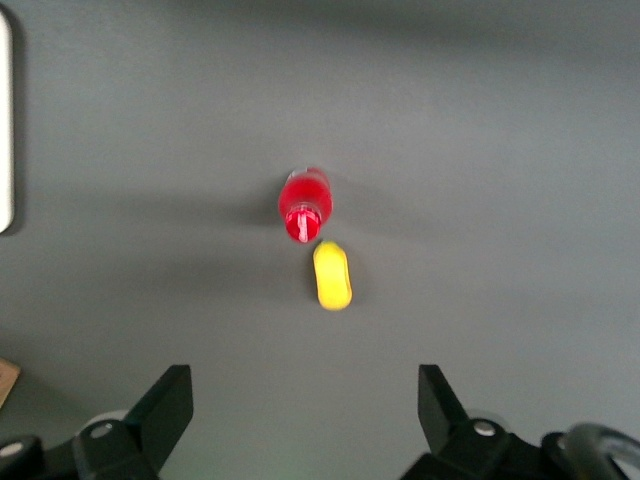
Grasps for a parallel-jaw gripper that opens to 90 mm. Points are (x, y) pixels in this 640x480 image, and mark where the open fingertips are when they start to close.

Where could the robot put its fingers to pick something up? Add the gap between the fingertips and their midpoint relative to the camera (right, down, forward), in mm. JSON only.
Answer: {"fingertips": [[274, 208], [333, 211]], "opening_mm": 49, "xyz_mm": [-17, -26, 320]}

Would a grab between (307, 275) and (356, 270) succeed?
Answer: Yes

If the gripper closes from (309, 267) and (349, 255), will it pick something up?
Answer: Yes

